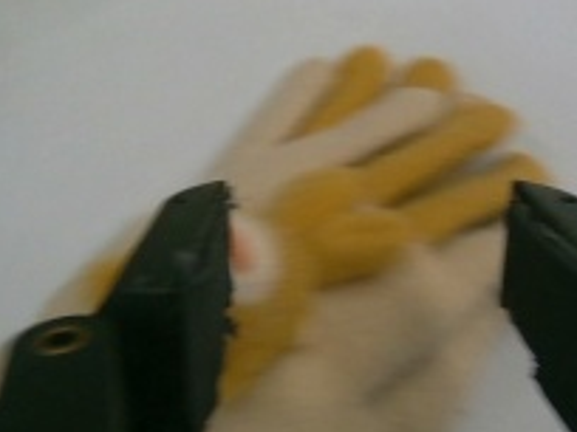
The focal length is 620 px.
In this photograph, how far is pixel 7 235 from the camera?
0.670 ft

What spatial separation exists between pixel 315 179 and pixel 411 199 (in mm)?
32

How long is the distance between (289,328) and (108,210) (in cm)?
8.3

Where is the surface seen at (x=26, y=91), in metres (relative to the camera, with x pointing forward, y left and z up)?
(0.235, 0.099, 0.047)

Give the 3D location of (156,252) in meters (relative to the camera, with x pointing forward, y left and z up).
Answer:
(0.081, 0.017, -0.005)

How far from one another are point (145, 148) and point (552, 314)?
6.52 inches

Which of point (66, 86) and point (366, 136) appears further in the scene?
point (66, 86)

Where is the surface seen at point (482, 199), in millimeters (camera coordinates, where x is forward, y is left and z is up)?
(181, -58, 5)

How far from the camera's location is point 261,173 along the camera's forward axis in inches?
7.34

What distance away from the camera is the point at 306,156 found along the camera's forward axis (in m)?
0.188

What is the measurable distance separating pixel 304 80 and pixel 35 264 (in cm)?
10.7

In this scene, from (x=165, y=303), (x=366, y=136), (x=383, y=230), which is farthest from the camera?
(x=366, y=136)

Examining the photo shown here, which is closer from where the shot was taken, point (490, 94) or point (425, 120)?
point (425, 120)

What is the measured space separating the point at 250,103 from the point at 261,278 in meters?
0.090

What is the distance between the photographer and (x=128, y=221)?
0.204 meters

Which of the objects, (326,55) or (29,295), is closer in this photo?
(29,295)

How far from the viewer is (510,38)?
23.5cm

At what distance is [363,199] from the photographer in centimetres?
17.7

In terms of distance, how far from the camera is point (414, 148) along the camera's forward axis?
18.8 centimetres

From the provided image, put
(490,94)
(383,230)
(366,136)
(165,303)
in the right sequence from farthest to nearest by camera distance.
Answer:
(490,94) > (366,136) > (383,230) > (165,303)

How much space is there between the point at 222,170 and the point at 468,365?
3.75 inches

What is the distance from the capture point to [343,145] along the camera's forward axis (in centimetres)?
18.9

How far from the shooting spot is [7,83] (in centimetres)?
23.8
